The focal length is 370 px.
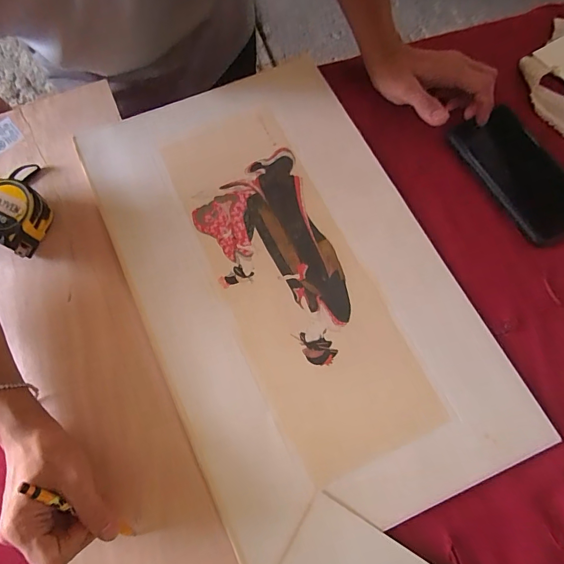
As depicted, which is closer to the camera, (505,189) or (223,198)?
(223,198)

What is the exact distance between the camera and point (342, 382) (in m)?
0.363

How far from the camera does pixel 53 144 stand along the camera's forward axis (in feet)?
1.345

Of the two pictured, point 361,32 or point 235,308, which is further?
point 361,32

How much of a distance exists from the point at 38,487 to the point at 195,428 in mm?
133

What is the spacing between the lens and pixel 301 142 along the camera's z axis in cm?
44.6

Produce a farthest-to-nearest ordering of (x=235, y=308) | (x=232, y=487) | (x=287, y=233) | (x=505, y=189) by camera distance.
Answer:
(x=505, y=189), (x=287, y=233), (x=235, y=308), (x=232, y=487)

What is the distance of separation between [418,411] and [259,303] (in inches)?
7.12

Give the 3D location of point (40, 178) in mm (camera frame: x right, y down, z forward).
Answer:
(-276, -117, 393)

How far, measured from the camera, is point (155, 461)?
0.315m

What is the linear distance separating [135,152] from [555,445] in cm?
51.5

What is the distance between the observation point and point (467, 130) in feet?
1.548

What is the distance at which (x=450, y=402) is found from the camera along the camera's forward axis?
1.204 feet

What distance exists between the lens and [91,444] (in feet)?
1.021

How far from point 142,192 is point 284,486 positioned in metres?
0.331

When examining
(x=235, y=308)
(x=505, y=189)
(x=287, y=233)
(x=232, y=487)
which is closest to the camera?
(x=232, y=487)

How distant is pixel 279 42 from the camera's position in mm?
1599

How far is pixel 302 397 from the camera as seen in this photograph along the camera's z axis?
353mm

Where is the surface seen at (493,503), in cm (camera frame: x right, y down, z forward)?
(18.5, 20.0, 34.9)

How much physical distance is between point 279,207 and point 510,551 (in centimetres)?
38.2

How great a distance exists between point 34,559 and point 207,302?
244mm

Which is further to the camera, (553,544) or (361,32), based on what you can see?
(361,32)

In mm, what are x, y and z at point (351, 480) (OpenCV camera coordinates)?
(59, 179, 333)
